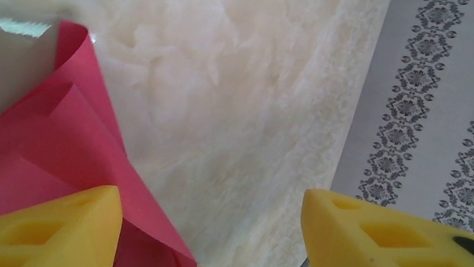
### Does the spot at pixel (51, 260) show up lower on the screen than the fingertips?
Yes.

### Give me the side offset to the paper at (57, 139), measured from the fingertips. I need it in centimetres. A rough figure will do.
For the paper at (57, 139): 5cm left.

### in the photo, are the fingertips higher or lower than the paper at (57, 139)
The fingertips are lower in the photo.

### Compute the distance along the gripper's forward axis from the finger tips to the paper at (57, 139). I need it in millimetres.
15mm.

